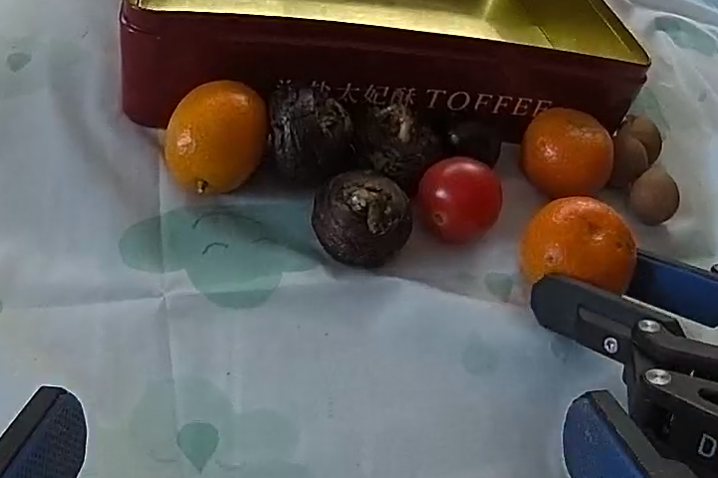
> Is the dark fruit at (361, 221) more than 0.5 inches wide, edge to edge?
yes
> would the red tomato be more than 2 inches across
no
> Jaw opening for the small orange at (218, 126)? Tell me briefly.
The real width of the small orange at (218, 126) is roughly 1.4 inches.
